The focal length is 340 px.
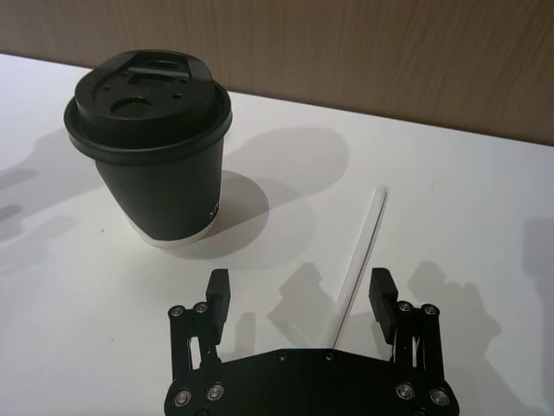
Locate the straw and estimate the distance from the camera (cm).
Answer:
(363,248), 25.1 cm

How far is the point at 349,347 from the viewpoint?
19.8 centimetres

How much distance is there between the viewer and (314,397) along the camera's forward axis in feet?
0.326

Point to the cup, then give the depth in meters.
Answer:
(155, 146), 0.166 meters

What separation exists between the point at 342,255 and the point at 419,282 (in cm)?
5.5

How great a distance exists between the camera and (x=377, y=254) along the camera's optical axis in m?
0.248

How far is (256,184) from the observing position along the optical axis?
0.291 meters

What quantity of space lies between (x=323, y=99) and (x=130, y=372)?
0.315 meters

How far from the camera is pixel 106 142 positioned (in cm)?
16.6

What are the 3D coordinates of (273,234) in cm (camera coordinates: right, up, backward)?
(-0.3, -2.0, -25.4)

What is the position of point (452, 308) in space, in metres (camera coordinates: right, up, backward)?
(0.114, -0.066, -0.221)

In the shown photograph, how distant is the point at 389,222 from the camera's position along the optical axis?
27.1 centimetres

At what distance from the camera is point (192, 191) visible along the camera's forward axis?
0.200 meters

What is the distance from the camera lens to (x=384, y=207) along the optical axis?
0.926 feet

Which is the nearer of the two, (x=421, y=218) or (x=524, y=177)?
(x=421, y=218)

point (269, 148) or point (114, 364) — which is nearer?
point (114, 364)

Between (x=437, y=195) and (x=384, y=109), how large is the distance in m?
0.124

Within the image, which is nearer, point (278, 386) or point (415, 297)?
point (278, 386)

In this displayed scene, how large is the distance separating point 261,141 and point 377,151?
114mm
